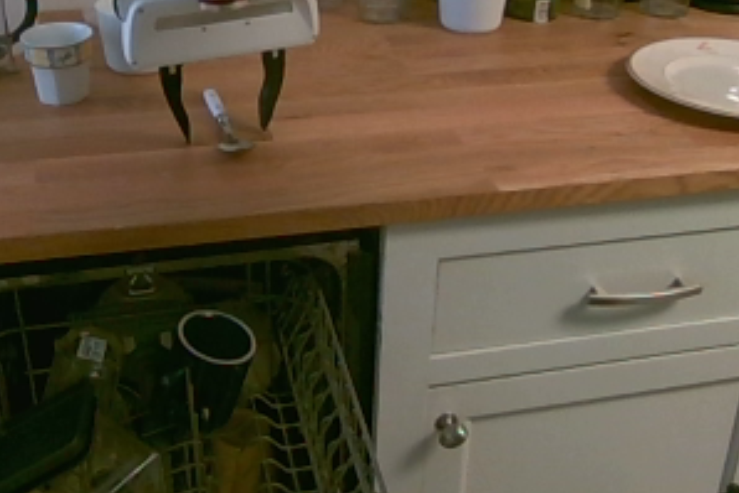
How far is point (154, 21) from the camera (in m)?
0.971
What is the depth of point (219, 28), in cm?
99.2
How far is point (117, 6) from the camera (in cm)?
96.5
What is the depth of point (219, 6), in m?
0.967
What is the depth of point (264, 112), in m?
1.062
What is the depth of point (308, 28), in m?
1.021
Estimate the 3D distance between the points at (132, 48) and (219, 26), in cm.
8.9
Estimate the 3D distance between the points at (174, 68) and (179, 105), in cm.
4.3
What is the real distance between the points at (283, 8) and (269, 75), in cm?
7.7
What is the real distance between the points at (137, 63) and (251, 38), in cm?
11.8
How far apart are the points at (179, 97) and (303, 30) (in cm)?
14.5
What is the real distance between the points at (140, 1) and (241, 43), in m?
0.115
